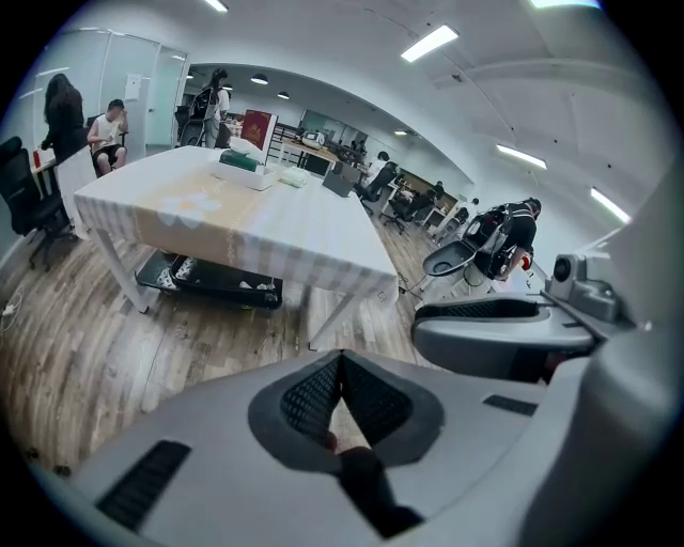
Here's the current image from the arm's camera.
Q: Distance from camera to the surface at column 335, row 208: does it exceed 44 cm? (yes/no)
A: yes
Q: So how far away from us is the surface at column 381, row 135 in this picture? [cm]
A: 442.2 cm
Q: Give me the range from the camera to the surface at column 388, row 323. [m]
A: 1.429 m
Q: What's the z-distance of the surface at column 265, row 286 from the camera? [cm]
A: 90.9 cm
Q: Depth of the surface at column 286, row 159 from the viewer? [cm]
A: 316.4 cm
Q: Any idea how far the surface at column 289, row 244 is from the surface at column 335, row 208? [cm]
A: 37.3 cm
